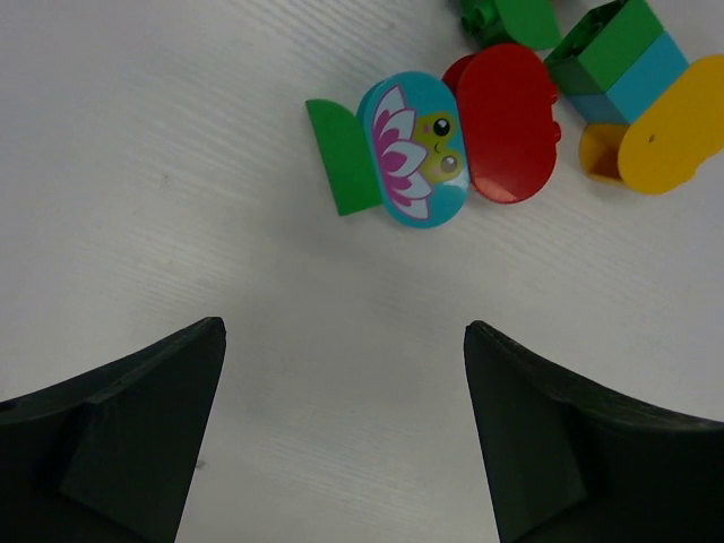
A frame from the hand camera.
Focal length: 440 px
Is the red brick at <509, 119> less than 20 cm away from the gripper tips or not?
yes
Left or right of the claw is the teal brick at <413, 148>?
right
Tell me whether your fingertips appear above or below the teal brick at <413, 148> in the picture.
below
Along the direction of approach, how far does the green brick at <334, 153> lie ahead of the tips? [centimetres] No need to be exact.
7 cm
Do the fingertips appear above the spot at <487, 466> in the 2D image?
yes
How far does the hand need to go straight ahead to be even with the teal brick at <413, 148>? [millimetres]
70 mm
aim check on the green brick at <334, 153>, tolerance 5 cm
yes
